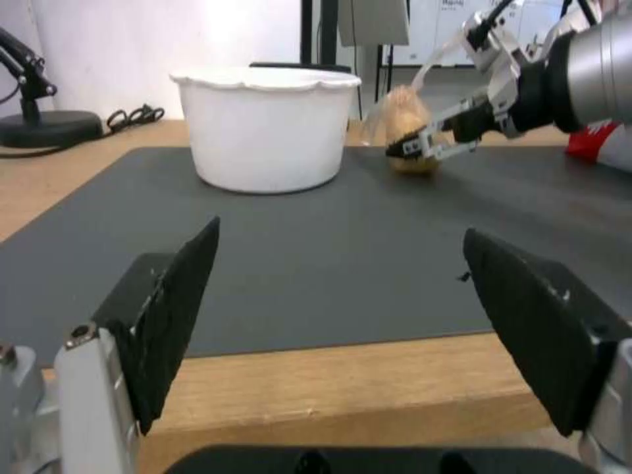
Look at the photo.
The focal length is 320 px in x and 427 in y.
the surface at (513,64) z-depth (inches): 12.2
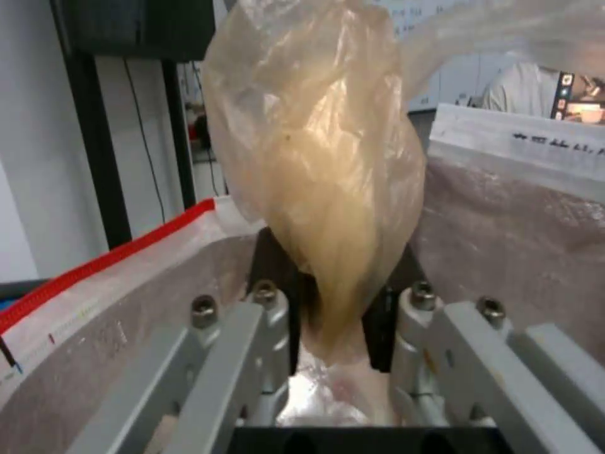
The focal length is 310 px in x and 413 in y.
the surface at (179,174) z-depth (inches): 47.7
